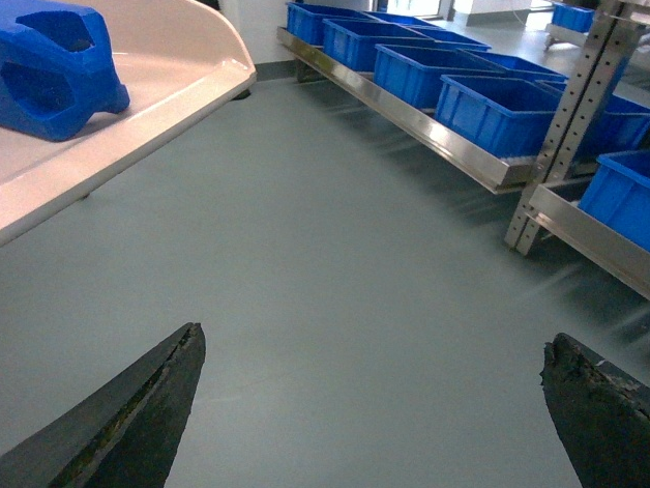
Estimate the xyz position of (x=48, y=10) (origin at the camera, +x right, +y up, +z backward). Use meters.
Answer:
(-0.119, 0.101, -0.184)

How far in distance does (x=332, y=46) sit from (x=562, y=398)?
7.615 feet

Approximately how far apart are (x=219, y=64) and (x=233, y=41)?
0.053 feet

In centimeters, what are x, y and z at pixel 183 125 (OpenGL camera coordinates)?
(-7.6, 6.4, -22.6)

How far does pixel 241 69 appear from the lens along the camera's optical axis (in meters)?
0.262

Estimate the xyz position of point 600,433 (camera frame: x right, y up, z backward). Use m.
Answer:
(0.051, -0.035, -0.075)

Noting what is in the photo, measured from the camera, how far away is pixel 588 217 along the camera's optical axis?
3.624 feet

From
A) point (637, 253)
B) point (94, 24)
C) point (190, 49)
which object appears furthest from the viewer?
point (637, 253)

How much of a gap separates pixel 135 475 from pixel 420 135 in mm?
1670

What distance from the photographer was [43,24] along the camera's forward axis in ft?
0.608

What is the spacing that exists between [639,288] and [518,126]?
610 mm

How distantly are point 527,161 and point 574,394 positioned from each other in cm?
145.1

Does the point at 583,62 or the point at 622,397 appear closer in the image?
the point at 622,397

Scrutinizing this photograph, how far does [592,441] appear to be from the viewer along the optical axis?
7.7 centimetres

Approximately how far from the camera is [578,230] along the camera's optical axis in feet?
3.725

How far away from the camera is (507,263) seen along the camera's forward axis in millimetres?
1515

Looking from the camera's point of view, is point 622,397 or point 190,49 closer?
point 622,397

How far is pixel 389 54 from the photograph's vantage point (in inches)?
69.47

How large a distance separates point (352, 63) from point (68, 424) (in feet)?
7.112

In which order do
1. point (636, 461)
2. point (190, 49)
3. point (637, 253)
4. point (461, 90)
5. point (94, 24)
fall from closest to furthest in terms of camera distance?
point (636, 461)
point (94, 24)
point (190, 49)
point (637, 253)
point (461, 90)

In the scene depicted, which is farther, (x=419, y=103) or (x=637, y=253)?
(x=419, y=103)

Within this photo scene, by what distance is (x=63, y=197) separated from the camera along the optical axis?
0.174 metres

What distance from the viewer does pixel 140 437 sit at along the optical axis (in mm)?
73
